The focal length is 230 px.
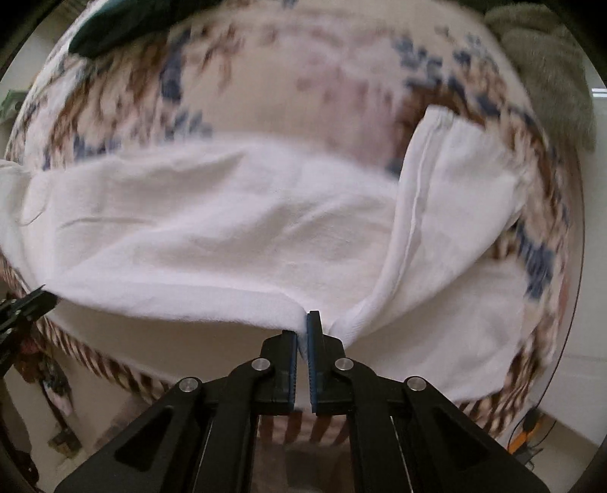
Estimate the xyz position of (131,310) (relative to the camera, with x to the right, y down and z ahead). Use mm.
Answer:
(-117, 38, 135)

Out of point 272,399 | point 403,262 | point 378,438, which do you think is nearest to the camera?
point 378,438

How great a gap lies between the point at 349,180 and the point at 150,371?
271mm

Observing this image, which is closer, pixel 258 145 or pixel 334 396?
pixel 334 396

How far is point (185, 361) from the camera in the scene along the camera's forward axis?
190 millimetres

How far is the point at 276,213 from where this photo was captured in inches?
6.82

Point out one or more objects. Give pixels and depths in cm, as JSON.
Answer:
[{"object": "pants", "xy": [455, 182], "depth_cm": 15.8}, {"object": "patterned cover", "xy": [303, 76], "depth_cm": 17.3}, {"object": "white fabric", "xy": [208, 227], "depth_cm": 17.2}]

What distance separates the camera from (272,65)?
0.565 feet

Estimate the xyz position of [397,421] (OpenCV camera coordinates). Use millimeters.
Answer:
(35, 57, 61)

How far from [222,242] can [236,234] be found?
0.50 inches

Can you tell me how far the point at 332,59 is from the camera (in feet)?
0.56

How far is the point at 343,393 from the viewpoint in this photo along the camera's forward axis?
71 millimetres

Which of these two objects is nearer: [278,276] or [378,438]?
[378,438]

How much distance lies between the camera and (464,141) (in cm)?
15.4

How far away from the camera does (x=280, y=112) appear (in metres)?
0.18

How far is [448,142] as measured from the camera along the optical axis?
0.513 feet

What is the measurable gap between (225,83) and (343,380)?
0.844ft

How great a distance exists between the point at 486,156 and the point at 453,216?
8.3cm
